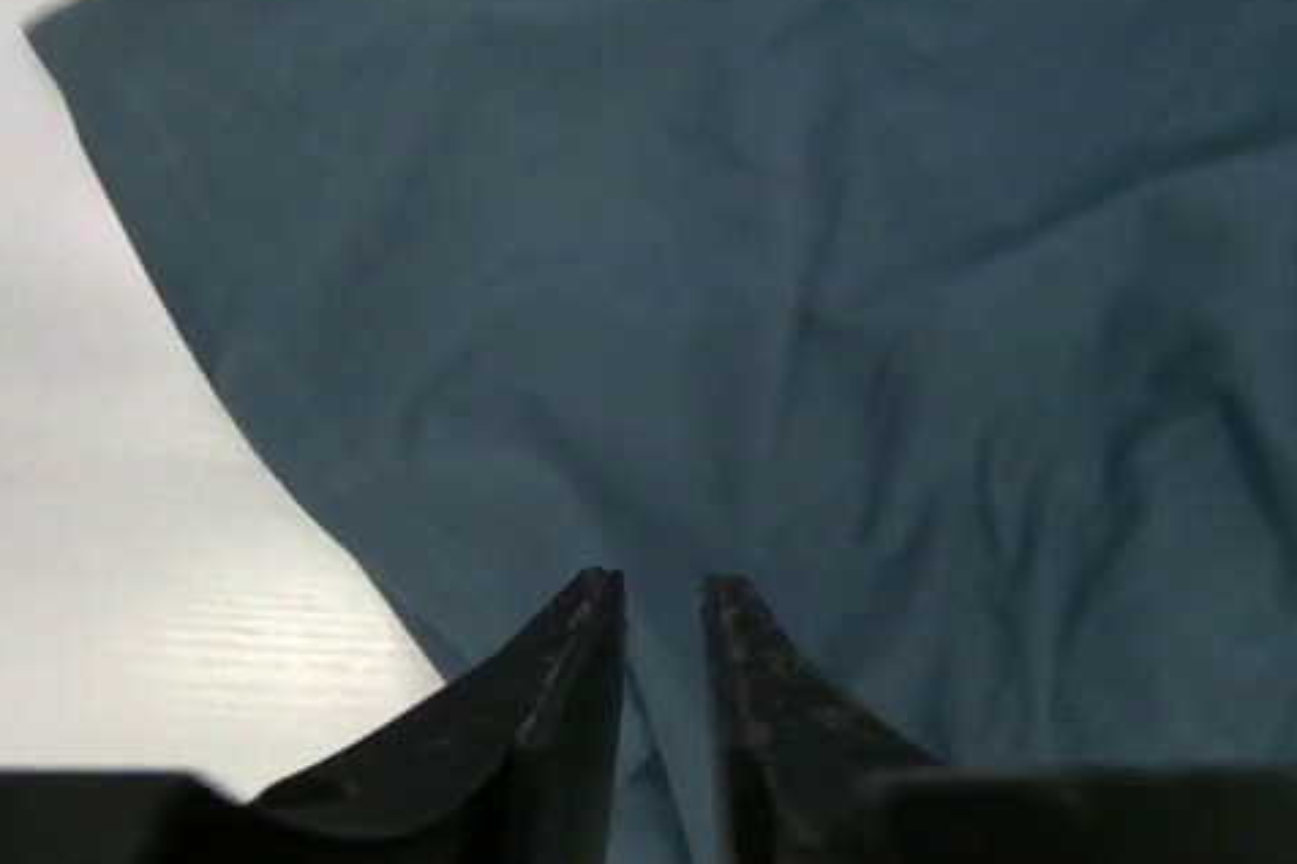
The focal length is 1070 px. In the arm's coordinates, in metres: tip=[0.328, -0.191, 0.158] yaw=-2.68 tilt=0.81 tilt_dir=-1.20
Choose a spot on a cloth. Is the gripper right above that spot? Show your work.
Cloth: pixel (971, 254)
Where the gripper would land: (627, 490)
Offset right in the picture ≈ 0.093 m
Offset up in the picture ≈ 0.062 m
Picture right, in the arm's axes = (cos(yaw), sin(yaw)) = (cos(-2.68), sin(-2.68)) = (-0.895, -0.445)
Picture up, in the arm's axes = (-sin(yaw), cos(yaw)) = (0.445, -0.895)
Move = offset right × picture right + offset up × picture up = 0.093 × (-0.895, -0.445) + 0.062 × (0.445, -0.895) = (-0.056, -0.097) m
Goal = tip + move = (0.328, -0.191) + (-0.056, -0.097) = (0.272, -0.288) m
Distance to move = √((-0.056)² + (-0.097)²) = 0.112 m
Lined up (within 0.02 m)? 0.112 ≥ 0.02, so no
